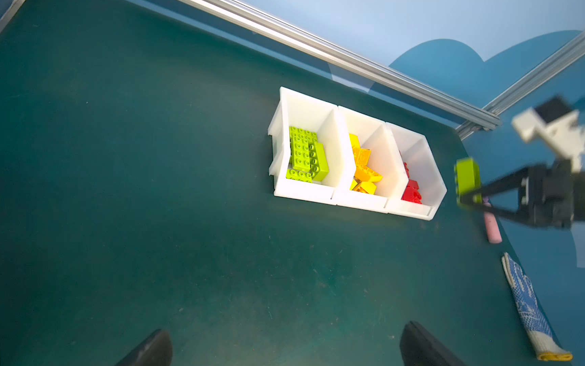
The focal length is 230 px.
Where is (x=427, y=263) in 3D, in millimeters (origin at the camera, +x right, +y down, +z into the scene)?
(277, 157, 471)

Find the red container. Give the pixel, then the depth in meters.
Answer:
[420, 150], 0.540 meters

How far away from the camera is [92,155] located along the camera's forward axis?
300mm

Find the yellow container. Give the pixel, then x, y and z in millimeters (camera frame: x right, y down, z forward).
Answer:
(367, 129), at (157, -103, 503)

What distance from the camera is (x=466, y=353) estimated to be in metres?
0.405

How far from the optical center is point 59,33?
36.7 cm

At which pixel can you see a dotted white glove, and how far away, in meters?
(526, 299), 0.541 meters

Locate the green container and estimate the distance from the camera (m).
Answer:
(308, 109), 0.443 m

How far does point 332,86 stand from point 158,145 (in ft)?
1.501

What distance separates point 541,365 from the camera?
0.474 metres

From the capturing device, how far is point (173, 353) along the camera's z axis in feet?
0.770

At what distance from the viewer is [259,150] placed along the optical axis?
42.5 cm

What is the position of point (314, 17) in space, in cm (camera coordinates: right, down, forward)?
(4.6, -33.9, 54.3)

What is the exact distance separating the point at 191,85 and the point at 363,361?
0.517 m

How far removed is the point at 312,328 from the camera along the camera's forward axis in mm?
312

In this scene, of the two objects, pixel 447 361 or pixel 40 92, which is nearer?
pixel 447 361

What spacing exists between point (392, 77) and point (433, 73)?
15.1 cm

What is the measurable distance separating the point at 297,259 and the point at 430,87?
62.0cm

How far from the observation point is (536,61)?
68.2cm

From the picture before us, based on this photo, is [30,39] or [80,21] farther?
[80,21]

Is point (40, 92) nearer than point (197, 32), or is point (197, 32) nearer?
point (40, 92)
